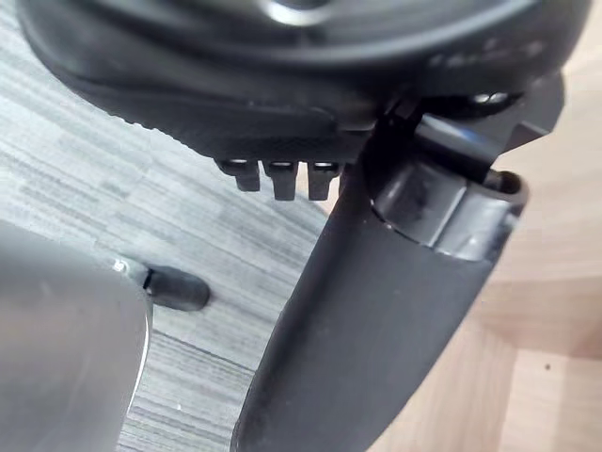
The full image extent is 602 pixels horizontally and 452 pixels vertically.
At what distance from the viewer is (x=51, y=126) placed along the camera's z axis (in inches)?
20.27

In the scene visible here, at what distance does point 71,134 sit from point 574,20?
70.8cm

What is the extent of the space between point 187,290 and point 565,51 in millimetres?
561

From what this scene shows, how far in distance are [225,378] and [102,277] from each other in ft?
1.462

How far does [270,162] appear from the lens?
9.8 centimetres

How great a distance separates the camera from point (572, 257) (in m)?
0.346

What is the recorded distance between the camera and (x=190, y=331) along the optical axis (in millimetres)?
541

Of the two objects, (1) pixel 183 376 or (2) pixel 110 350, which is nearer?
(2) pixel 110 350

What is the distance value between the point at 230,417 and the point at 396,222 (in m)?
0.625

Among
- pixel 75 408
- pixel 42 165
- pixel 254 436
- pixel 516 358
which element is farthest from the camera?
pixel 516 358

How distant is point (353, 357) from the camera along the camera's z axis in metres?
0.050

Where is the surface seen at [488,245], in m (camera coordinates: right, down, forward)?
(0.026, 0.001, 0.043)

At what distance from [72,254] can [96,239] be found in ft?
1.409

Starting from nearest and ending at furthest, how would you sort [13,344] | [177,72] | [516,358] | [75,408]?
[177,72] < [13,344] < [75,408] < [516,358]

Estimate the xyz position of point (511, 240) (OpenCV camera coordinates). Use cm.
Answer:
(26.7, -0.2, 38.3)

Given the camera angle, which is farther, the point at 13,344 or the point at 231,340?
the point at 231,340

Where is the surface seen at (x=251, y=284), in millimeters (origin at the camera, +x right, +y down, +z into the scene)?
(-130, 90, 593)

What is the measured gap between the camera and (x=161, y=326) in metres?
0.526

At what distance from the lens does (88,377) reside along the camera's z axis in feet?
0.469

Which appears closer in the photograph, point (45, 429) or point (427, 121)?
point (427, 121)

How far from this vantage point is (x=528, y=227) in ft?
1.150

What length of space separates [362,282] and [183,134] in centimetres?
5.4

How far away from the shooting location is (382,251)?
0.046 meters
